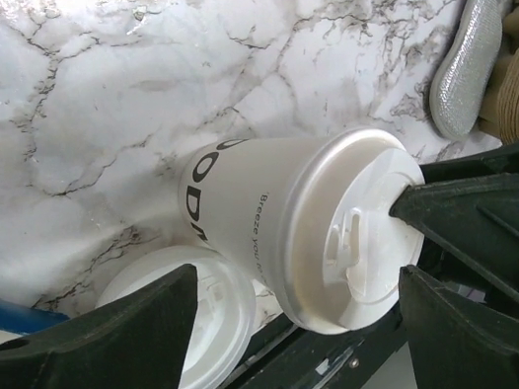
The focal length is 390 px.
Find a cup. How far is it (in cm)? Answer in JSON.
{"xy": [293, 209], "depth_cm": 14.6}
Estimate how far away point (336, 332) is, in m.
0.169
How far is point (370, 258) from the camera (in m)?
0.164
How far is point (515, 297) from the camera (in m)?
0.174
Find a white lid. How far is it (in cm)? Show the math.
Position in the image: (345, 294)
Edge pixels: (310, 329), (401, 146)
Apparent size = √((401 - 310)² + (329 - 146)²) = 204 px
Physical size ≈ 8.7 cm
Distance = focal length × physical size / apparent size = 390 × 8.7 / 204 = 16.6 cm
